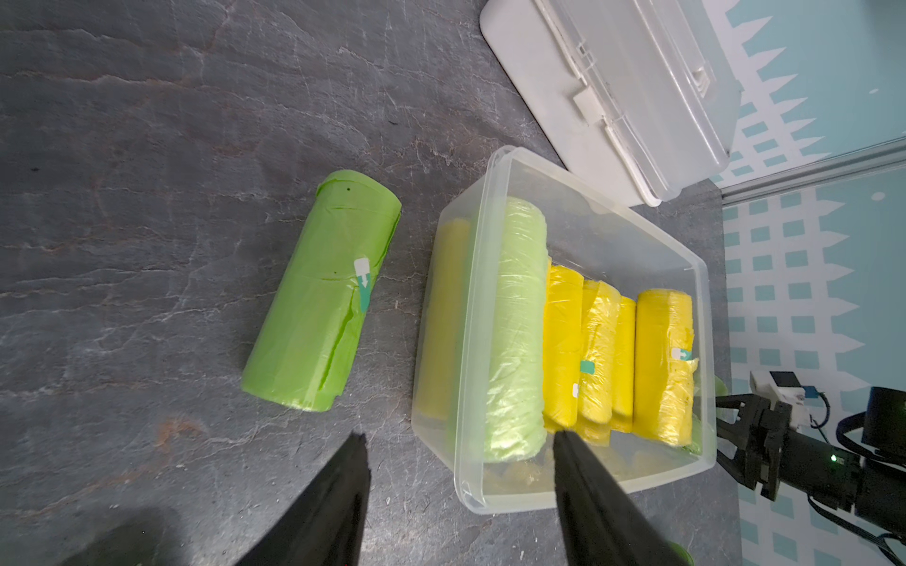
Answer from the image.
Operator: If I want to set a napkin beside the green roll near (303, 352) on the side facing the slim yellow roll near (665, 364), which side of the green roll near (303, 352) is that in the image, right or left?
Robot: right
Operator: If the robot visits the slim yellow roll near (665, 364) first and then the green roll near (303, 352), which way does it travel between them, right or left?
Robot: left
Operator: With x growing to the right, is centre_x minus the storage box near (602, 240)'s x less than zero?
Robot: yes
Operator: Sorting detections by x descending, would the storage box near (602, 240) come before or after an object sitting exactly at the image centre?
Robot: before
